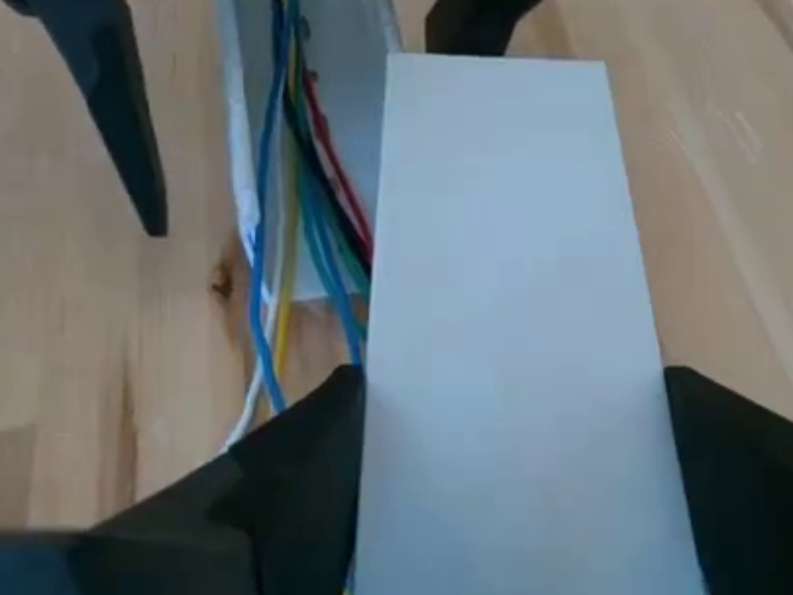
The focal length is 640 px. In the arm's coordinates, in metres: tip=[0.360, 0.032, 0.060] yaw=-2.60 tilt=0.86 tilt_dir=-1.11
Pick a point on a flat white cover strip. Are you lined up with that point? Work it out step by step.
Flat white cover strip: at (503, 317)
Going straight down, the gripper lands at: (518, 406)
Offset right in the picture ≈ -0.004 m
Offset up in the picture ≈ 0.009 m
Picture right, in the arm's axes = (cos(yaw), sin(yaw)) = (cos(-2.60), sin(-2.60)) = (-0.857, -0.516)
Picture up, in the arm's axes = (-sin(yaw), cos(yaw)) = (0.516, -0.857)
Move = offset right × picture right + offset up × picture up = -0.004 × (-0.857, -0.516) + 0.009 × (0.516, -0.857) = (0.008, -0.006) m
Goal = tip + move = (0.360, 0.032) + (0.008, -0.006) = (0.368, 0.026) m
Length of the move = √(0.008² + (-0.006)²) = 0.010 m
Lined up (within 0.02 m)? 0.010 < 0.02, so yes
